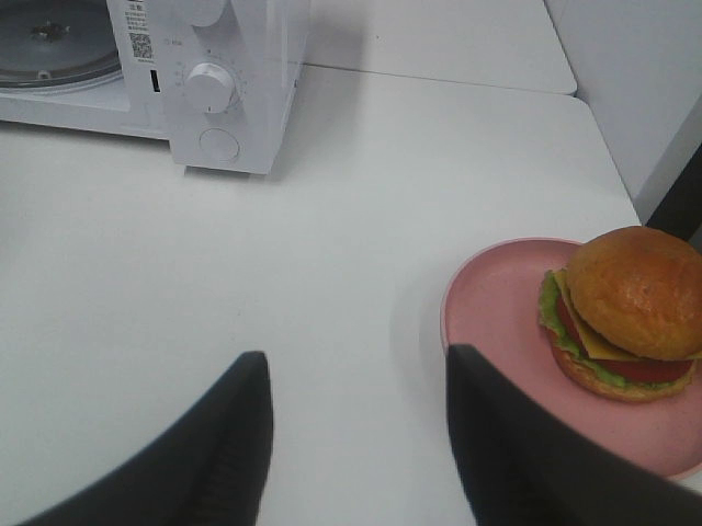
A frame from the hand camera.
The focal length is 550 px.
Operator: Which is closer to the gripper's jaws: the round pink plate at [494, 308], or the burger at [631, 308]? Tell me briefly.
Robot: It would be the burger.
